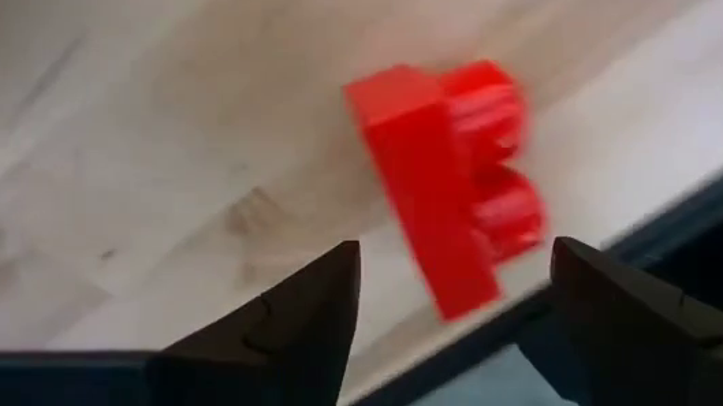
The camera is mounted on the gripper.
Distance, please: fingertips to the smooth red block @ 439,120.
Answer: About 4.1 centimetres.
